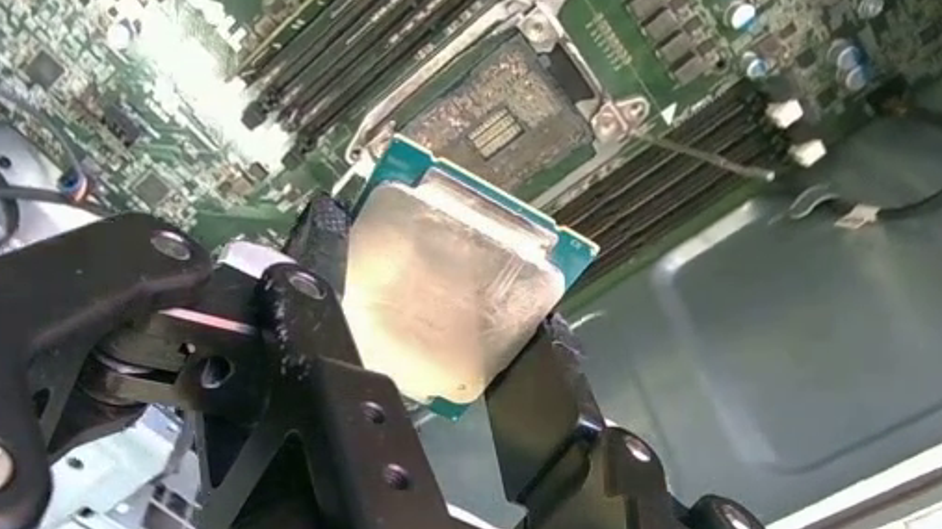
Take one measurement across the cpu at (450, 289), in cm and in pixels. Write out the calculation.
Real span ~ 4.2 cm
Edge pixels: (350, 232), (530, 336)
Span in pixels = sqrt((530 - 350)**2 + (336 - 232)**2) = 208 px
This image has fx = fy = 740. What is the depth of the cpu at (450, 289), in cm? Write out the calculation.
Depth = focal length * real span / span in pixels = 740 * 4.2 / 208 = 14.9 cm
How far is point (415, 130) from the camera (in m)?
0.285
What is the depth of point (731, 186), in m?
0.297
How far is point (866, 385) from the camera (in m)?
0.215
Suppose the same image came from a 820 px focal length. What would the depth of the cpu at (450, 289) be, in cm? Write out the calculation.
Depth = focal length * real span / span in pixels = 820 * 4.2 / 208 = 16.6 cm
